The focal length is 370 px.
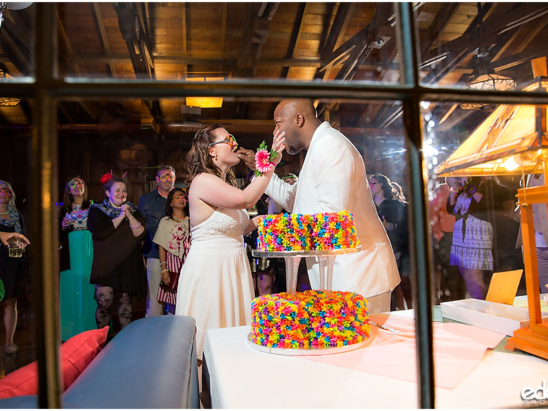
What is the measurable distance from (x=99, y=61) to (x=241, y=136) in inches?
45.7

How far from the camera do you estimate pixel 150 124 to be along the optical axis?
3.31m

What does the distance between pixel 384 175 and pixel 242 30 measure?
1788 millimetres

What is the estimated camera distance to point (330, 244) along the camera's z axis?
113 centimetres

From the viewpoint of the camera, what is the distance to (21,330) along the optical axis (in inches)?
113

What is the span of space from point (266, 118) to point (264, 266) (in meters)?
1.29

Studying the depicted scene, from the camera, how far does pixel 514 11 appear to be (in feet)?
8.19

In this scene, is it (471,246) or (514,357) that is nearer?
(514,357)

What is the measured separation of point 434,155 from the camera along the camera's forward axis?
374 centimetres

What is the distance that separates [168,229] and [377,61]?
209 centimetres

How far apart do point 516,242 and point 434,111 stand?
1.41 meters

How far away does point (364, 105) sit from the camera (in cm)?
350

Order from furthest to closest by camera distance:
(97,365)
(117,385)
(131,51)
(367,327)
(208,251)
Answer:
(131,51) > (208,251) > (367,327) > (97,365) > (117,385)

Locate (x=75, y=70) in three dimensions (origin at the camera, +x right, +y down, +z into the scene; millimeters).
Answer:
(-1173, -801, 2186)

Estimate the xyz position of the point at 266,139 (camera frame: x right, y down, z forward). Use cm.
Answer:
(-6, -57, 316)

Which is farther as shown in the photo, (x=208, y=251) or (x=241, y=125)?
(x=241, y=125)

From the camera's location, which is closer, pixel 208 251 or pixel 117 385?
pixel 117 385

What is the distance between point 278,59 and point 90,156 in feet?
6.00

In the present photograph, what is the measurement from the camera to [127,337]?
0.84m

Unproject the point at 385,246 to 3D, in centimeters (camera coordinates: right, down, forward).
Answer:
(48, 18, 159)

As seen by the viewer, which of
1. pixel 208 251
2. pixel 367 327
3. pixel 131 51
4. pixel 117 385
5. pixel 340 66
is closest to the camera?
pixel 117 385

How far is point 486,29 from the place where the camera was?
251 cm

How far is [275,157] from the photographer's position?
5.92 feet
